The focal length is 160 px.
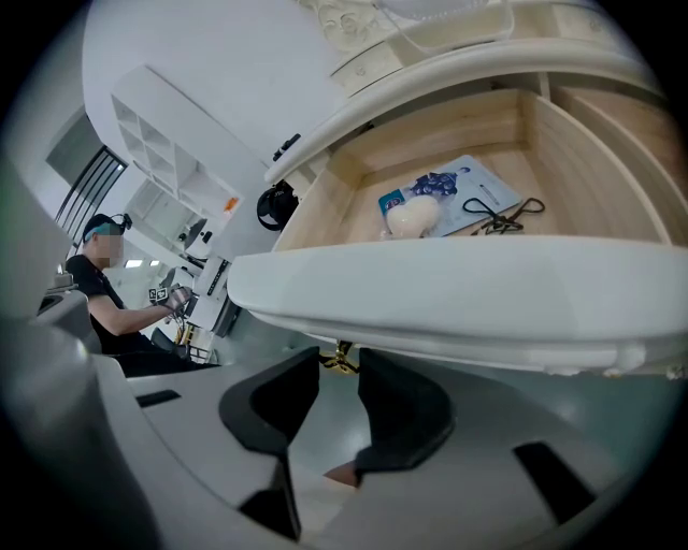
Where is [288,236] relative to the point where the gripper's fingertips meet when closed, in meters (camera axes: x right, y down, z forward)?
(-0.063, -0.099, 0.100)

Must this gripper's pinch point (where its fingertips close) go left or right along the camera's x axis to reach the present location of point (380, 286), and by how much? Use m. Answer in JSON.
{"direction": "right", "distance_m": 0.024}

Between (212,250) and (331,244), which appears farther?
(212,250)

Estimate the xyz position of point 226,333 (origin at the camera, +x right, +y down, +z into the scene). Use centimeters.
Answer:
(-167.6, 89.9, 198.9)

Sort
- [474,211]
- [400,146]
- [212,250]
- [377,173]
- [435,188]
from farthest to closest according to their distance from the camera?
1. [212,250]
2. [377,173]
3. [400,146]
4. [435,188]
5. [474,211]

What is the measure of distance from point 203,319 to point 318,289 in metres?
2.555

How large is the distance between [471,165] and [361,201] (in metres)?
0.174

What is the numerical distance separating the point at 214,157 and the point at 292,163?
781 millimetres

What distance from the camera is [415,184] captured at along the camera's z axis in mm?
201

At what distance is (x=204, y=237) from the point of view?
1713mm

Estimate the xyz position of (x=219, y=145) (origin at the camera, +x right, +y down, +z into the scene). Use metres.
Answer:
(-0.645, -0.670, 0.606)

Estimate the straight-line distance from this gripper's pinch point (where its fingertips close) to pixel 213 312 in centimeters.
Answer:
249.4

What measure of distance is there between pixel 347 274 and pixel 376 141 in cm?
27.1

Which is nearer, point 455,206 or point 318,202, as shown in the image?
point 455,206

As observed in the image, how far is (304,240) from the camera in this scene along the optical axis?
0.724 ft

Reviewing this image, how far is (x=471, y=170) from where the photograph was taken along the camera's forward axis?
0.489ft

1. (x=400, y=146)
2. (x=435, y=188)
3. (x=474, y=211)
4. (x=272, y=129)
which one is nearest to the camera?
(x=474, y=211)

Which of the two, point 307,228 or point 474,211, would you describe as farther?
point 307,228

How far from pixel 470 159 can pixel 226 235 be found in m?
0.949

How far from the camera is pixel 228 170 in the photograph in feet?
2.212

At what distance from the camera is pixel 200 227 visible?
167.5cm

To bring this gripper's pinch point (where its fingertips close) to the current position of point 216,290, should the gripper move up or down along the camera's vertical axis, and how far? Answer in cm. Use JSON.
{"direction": "down", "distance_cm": 4.7}

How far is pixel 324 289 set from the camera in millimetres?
89

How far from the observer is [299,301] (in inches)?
3.76

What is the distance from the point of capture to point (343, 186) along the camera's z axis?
273 mm

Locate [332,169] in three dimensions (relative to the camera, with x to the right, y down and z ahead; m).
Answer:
(-0.016, -0.180, 0.257)

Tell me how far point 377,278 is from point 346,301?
0.019 meters
